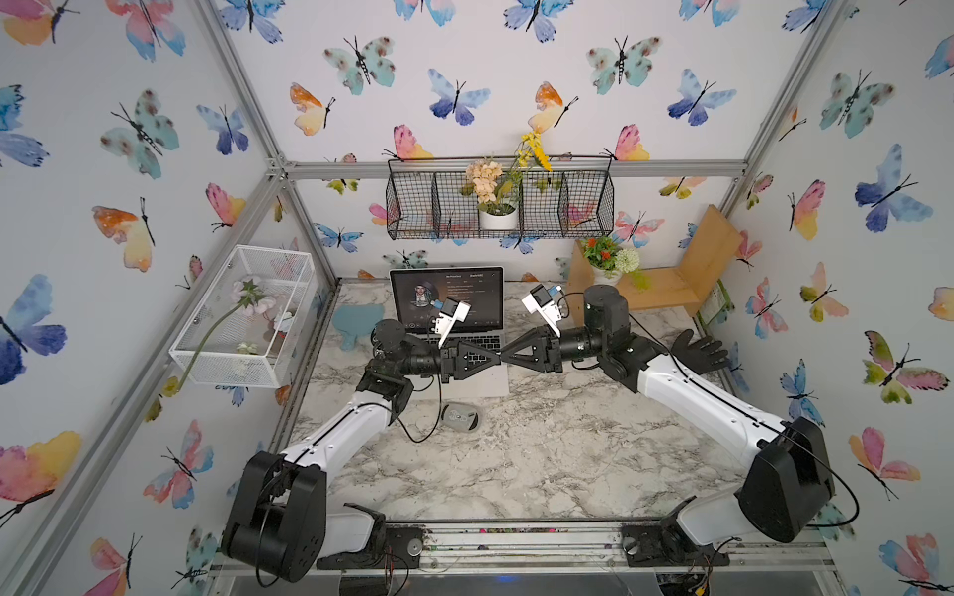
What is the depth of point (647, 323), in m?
1.127
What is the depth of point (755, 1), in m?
0.722
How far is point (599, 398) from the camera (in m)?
0.973
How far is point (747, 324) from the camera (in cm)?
97.0
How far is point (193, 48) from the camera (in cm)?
69.2
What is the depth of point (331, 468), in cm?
47.2
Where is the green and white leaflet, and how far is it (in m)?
(717, 298), 1.120 m
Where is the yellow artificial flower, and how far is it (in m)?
(531, 141), 0.827 m
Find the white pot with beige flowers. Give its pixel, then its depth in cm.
(497, 203), 91.0 cm
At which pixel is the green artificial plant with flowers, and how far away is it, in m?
(602, 252), 0.974 m
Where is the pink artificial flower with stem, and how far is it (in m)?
(248, 294), 0.734 m
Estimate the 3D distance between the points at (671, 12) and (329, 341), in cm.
111.9
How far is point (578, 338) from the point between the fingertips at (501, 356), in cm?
13.9
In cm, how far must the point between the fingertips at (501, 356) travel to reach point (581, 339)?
14.4
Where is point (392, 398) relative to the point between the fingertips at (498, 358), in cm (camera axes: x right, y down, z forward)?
-17.3, 5.6, -8.0
